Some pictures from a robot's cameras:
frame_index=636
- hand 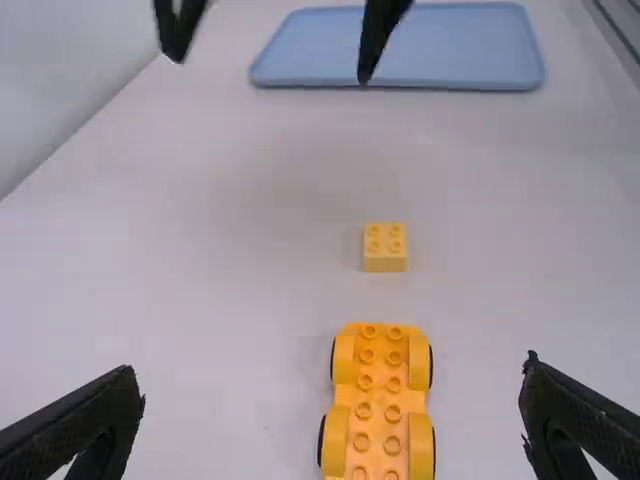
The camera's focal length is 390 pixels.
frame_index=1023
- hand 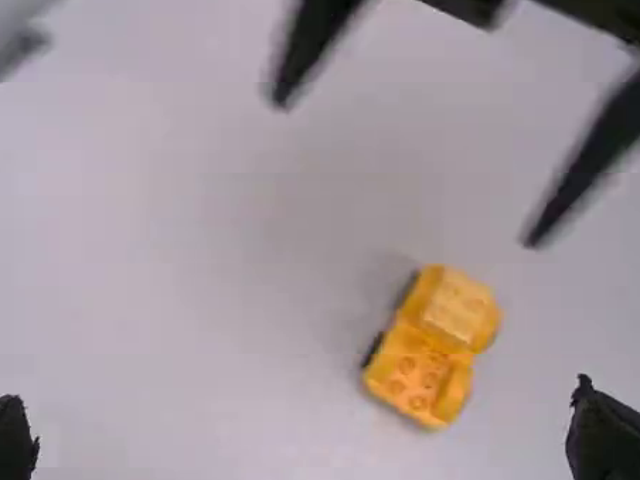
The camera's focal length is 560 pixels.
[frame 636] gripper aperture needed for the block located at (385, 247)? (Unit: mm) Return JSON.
{"value_mm": 32}

